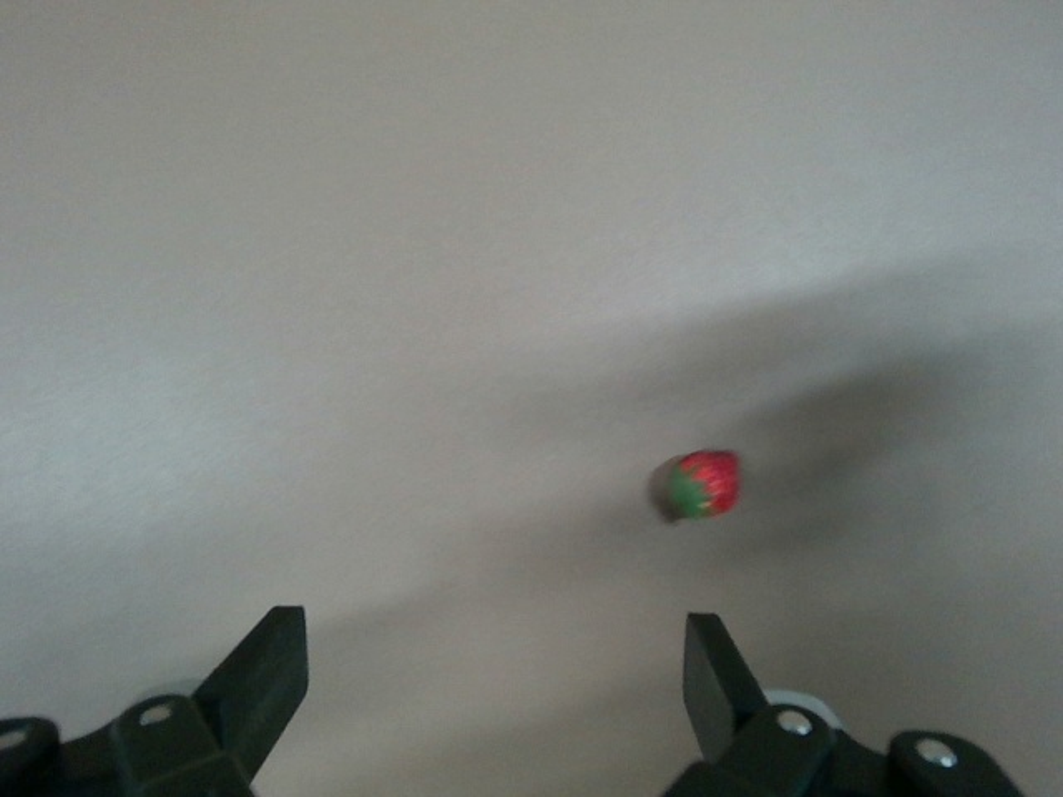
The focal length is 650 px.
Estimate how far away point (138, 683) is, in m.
0.275
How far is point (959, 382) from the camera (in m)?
0.335
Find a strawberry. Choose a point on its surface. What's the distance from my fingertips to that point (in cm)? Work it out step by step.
Where the fingertips would meet: pixel (496, 648), depth ≈ 16.4 cm
Strawberry: pixel (703, 484), depth ≈ 29.7 cm
Forward = object depth - fingertip depth = 29.7 - 16.4 = 13.3 cm
Right of the fingertips ≈ 8.7 cm
Down from the fingertips ≈ -2.6 cm
Distance = √(forward² + right² + down²) = √(13.3² + 8.7² + (-2.6)²) = 16.1 cm
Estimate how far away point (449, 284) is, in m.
0.296
